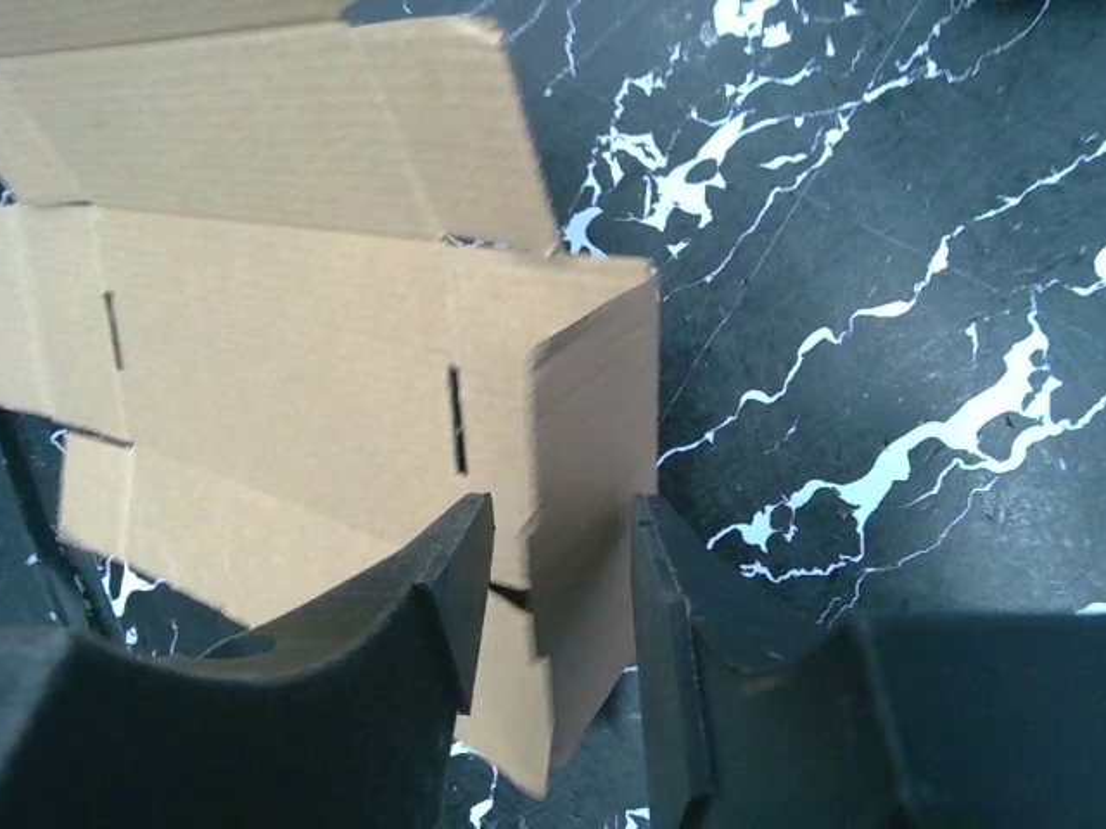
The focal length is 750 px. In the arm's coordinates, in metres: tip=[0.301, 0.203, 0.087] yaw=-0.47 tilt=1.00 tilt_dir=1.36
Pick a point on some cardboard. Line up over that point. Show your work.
Cardboard: pixel (311, 370)
Spot straight below the gripper: (559, 510)
Offset right in the picture ≈ -0.085 m
Offset up in the picture ≈ 0.037 m
Picture right, in the arm's axes = (cos(yaw), sin(yaw)) = (cos(-0.47), sin(-0.47)) = (0.892, -0.453)
Picture up, in the arm's axes = (-sin(yaw), cos(yaw)) = (0.453, 0.892)
Move = offset right × picture right + offset up × picture up = -0.085 × (0.892, -0.453) + 0.037 × (0.453, 0.892) = (-0.059, 0.072) m
New position = tip + move = (0.301, 0.203) + (-0.059, 0.072) = (0.242, 0.275) m
Distance to move = √((-0.059)² + 0.072²) = 0.093 m
Lined up before the move (within 0.02 m)? 0.093 ≥ 0.02, so no
